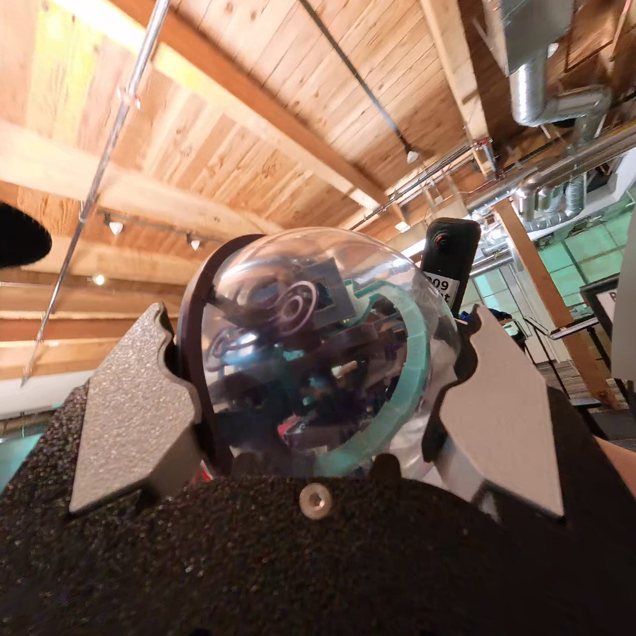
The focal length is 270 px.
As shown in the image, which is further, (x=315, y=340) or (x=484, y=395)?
(x=315, y=340)

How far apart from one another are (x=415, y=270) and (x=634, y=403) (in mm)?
1433

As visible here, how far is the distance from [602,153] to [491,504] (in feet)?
13.113

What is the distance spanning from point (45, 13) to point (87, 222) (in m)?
1.770

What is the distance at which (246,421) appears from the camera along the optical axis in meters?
0.101

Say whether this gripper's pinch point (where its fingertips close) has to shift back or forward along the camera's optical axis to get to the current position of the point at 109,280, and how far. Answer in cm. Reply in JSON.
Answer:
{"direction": "forward", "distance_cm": 374.0}

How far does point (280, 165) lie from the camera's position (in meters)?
2.826

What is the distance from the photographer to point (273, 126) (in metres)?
2.016

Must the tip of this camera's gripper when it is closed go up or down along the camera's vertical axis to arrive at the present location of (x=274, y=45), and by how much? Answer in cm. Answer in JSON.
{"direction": "up", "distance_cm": 187.9}

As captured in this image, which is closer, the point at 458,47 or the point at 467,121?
the point at 458,47

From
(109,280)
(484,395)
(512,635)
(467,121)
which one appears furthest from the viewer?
(109,280)

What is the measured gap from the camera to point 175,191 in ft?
8.784

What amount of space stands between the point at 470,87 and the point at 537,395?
3064 mm

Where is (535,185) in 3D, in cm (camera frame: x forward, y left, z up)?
(279.7, -227.6, 139.4)

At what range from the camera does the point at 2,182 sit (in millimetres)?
2204

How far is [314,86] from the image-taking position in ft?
7.167

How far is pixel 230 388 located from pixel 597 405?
5.317ft

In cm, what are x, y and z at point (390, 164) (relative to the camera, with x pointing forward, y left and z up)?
(329.8, -89.0, 189.8)

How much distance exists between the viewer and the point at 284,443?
0.101 metres

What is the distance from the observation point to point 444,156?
3.449 metres

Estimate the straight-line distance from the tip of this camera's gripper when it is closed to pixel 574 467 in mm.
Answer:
119

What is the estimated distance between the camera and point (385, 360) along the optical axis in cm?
11.5

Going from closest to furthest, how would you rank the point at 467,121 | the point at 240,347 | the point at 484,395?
the point at 484,395, the point at 240,347, the point at 467,121

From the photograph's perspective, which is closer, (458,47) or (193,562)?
(193,562)

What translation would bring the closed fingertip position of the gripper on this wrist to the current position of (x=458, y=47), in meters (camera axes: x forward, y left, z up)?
(1.696, -0.972, 1.862)

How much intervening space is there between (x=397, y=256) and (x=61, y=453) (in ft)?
0.468

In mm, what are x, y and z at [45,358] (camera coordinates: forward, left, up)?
(4977, 5075, -751)
